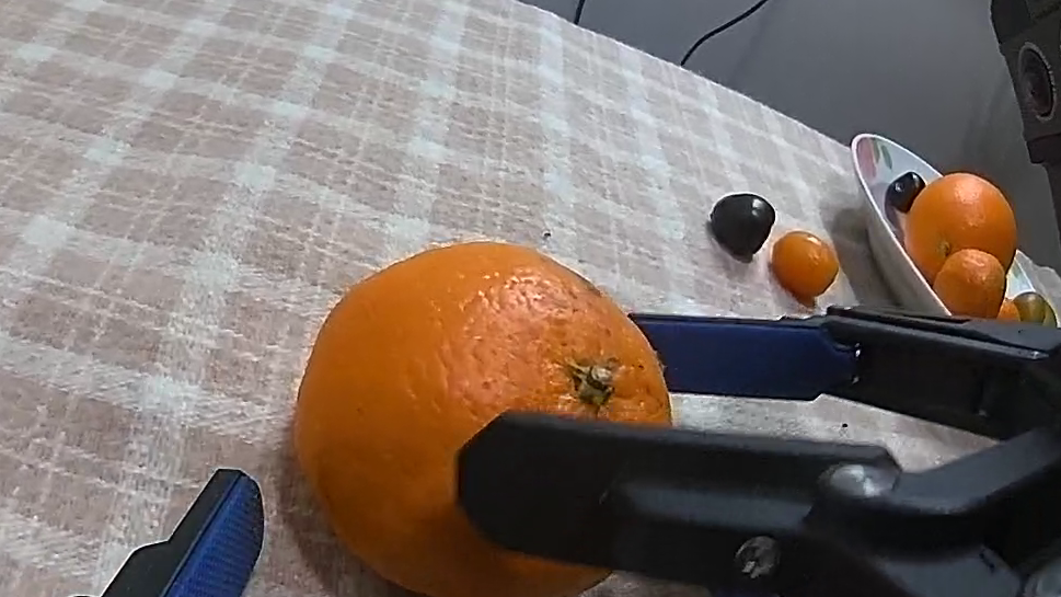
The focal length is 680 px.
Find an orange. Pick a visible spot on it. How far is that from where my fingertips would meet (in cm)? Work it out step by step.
Where the fingertips would meet: at (474, 474), depth ~ 13.1 cm
Orange: at (461, 334), depth ~ 10.6 cm
Forward = object depth - fingertip depth = 10.6 - 13.1 = -2.5 cm
Right of the fingertips ~ -0.2 cm
Down from the fingertips ~ -2.9 cm
Straight-line distance = sqrt(forward**2 + right**2 + down**2) = sqrt((-2.5)**2 + (-0.2)**2 + (-2.9)**2) = 3.8 cm
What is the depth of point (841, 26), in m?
0.502
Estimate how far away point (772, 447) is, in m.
0.069
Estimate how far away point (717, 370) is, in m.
0.150
